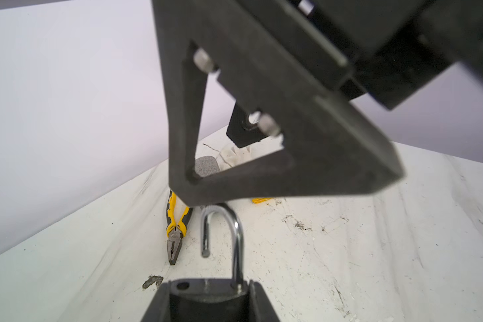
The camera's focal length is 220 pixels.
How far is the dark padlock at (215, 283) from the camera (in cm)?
9.1
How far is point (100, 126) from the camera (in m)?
0.50
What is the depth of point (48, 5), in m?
0.38
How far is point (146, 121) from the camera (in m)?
0.57
